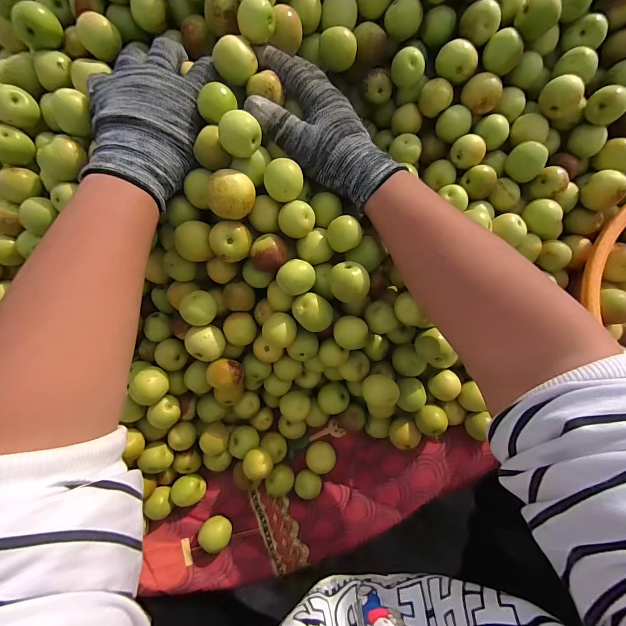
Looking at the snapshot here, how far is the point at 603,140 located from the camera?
0.331 metres

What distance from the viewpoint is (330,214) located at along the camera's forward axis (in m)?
0.300

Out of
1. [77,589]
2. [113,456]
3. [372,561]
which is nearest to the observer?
[77,589]

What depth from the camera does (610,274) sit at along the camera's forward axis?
338mm

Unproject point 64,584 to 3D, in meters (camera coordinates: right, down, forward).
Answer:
(-0.110, 0.121, 0.148)

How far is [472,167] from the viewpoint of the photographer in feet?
1.096

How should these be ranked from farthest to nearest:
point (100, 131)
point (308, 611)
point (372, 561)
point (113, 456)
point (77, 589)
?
point (372, 561), point (100, 131), point (308, 611), point (113, 456), point (77, 589)

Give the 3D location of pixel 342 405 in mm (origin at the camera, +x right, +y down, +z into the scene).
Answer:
(32, 103, 369)

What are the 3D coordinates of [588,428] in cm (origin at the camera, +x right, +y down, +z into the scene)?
(13.7, 5.8, 16.5)

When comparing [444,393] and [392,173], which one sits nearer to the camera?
[392,173]

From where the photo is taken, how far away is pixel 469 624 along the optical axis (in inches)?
7.45

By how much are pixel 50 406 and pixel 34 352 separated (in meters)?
0.030

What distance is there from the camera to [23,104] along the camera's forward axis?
11.58 inches

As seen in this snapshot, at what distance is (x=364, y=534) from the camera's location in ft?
1.213

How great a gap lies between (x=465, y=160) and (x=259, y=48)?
215 mm

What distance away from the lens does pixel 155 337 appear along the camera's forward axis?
13.70 inches

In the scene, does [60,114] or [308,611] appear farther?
[60,114]

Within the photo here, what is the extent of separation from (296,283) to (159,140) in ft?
0.517

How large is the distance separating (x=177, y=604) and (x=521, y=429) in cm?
39.9

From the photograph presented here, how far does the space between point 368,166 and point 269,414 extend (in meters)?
0.286

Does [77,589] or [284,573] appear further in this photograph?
[284,573]

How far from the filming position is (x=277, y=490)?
36.3 cm

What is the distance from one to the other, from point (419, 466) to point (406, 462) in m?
0.013
